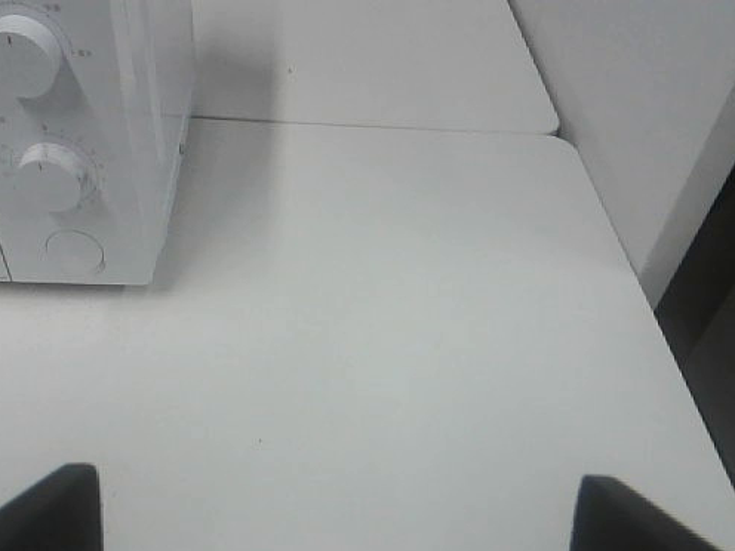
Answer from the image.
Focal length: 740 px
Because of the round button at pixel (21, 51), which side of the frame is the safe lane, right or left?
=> right
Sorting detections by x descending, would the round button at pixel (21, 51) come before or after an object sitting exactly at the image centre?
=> after
